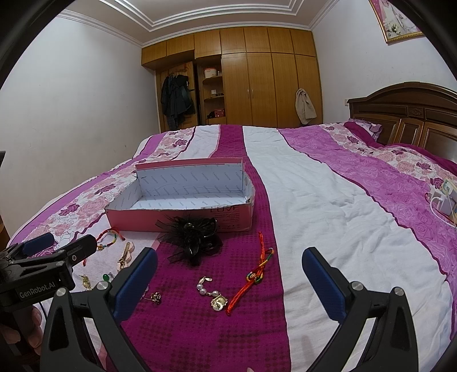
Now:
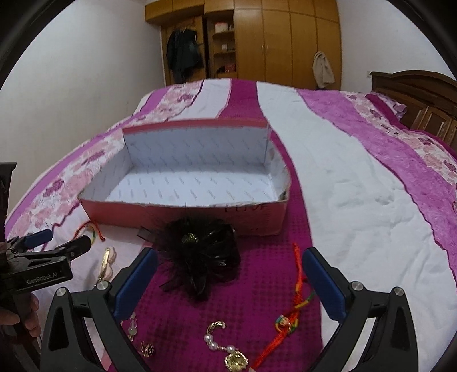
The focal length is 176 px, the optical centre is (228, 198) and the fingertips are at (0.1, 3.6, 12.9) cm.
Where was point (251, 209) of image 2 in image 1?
[227, 209]
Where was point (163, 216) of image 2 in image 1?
[171, 217]
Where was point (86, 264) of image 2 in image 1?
[108, 255]
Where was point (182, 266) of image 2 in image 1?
[184, 241]
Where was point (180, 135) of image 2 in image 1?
[179, 171]
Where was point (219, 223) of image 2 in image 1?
[207, 219]
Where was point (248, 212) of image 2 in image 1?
[225, 212]
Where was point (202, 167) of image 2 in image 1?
[196, 195]
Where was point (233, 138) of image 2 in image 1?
[218, 172]
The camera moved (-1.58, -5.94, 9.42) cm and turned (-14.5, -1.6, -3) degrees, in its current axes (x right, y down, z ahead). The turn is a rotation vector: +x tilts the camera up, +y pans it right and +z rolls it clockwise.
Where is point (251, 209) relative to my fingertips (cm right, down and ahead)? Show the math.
Same point in image 1: (227, 209)
Lens distortion: small
Without the rotation = (227, 209) rotated by (14.5, 1.6, 3) degrees = (233, 164)
Shift in y = 164 - 209 = -45 px
Pixels from centre = 164 - 198 = -34 px
Depth = (focal length * move down - pixels from centre * move ahead) / shift = (176 * (-5.94) - (-34) * 9.42) / (-45) = (-1045.44 - (-320.28)) / (-45) = -725.16 / (-45) = 16.1 cm
Right of the camera = (x - centre x) * depth / focal length = (251 - 228) * 16.1 / 176 = 2.1 cm
Down from the camera = (y - centre y) * depth / focal length = (209 - 198) * 16.1 / 176 = 1.0 cm
From the fingertips = (right, down, depth) - fingertips = (2.1, 1.0, 16.1) - (0.1, 3.6, 12.9) = (2.0, -2.6, 3.2) cm
Would closing now pinch that exact spot? no
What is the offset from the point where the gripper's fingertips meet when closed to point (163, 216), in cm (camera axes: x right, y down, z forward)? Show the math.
Same point in image 1: (171, 217)
Lens distortion: small
Without the rotation = (171, 217) rotated by (14.5, 1.6, 3) degrees = (176, 169)
Shift in y = 169 - 216 = -47 px
Pixels from centre = 169 - 198 = -29 px
Depth = (focal length * move down - pixels from centre * move ahead) / shift = (176 * (-5.94) - (-29) * 9.42) / (-47) = (-1045.44 - (-273.18)) / (-47) = -772.26 / (-47) = 16.4 cm
Right of the camera ≈ -6.4 cm
Down from the camera ≈ 1.8 cm
From the fingertips = (right, down, depth) - fingertips = (-6.4, 1.8, 16.4) - (0.1, 3.6, 12.9) = (-6.5, -1.8, 3.5) cm
Would closing now pinch that exact spot? no
